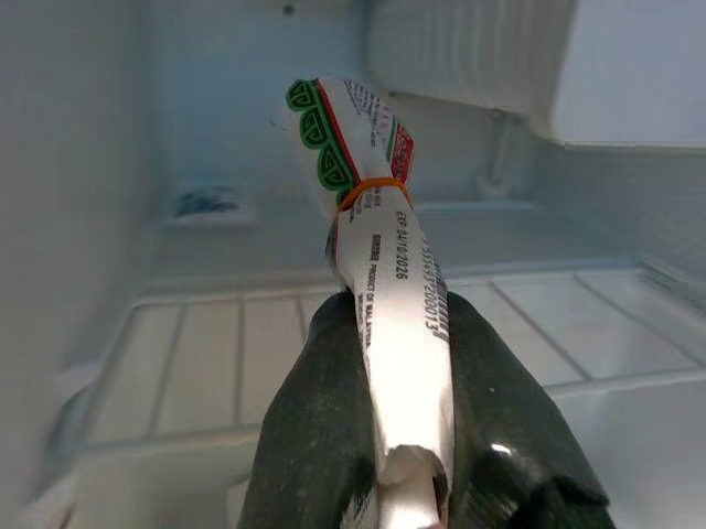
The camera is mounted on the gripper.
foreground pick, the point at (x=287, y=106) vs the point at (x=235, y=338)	The point at (x=287, y=106)
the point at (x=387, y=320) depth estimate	6.7 cm
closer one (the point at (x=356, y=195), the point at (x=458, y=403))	The point at (x=458, y=403)
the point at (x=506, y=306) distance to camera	27.3 cm
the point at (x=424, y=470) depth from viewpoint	5.9 cm
